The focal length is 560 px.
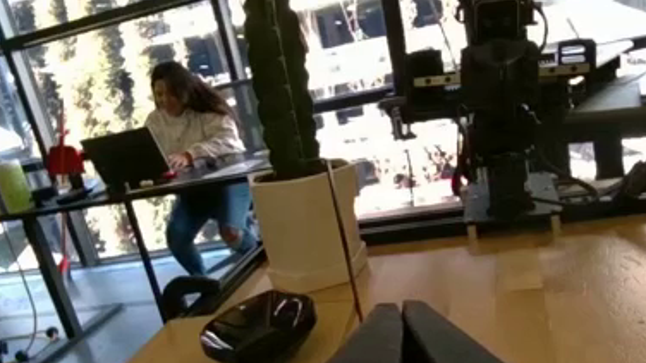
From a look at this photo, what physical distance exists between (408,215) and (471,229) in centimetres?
12.3

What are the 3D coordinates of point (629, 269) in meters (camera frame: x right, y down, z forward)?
(0.313, 0.089, 0.544)

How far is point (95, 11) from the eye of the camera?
339.8 cm

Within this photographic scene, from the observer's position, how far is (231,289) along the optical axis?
27.96 inches

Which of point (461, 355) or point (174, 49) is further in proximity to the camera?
point (174, 49)

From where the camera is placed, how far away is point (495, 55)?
60.2 centimetres

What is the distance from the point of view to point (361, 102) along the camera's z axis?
124.65 inches

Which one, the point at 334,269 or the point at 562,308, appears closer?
the point at 562,308

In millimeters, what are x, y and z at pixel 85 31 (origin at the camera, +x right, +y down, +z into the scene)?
(-1403, -875, 3437)

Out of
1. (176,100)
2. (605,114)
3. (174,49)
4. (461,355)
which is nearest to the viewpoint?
(461,355)

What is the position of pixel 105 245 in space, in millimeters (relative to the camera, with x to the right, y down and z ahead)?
(-1386, 412, 3592)

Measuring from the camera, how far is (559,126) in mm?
1066

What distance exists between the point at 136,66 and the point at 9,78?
838 mm

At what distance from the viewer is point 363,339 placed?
0.08 metres

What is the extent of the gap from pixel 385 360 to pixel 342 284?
23.00 inches

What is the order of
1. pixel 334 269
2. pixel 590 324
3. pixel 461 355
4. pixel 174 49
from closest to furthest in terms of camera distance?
pixel 461 355, pixel 590 324, pixel 334 269, pixel 174 49

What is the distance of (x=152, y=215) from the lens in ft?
11.10

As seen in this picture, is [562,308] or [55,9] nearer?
[562,308]

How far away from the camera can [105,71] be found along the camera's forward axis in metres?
3.46

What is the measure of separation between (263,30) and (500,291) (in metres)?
0.38

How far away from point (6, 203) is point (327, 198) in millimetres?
1973

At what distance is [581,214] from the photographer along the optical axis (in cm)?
70.7

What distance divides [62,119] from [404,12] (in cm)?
296.5
